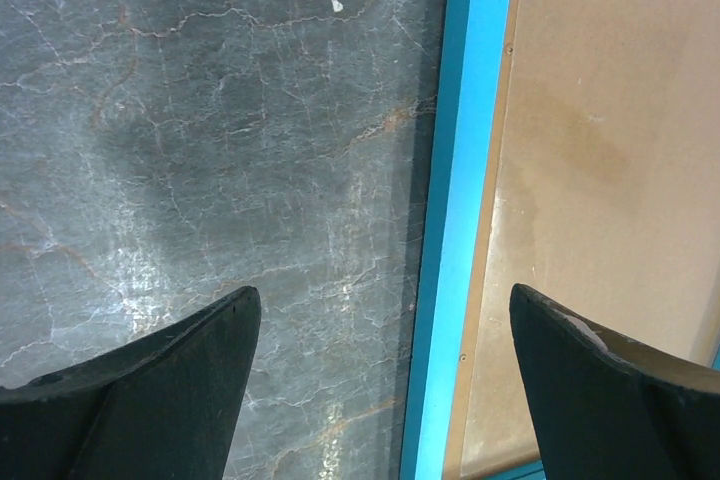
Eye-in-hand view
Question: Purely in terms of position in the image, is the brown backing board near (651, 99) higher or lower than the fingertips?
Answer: Higher.

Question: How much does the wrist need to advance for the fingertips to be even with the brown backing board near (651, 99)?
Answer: 15.6 cm.

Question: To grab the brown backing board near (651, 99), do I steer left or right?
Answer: Right.

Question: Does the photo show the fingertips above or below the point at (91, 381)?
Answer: Above.

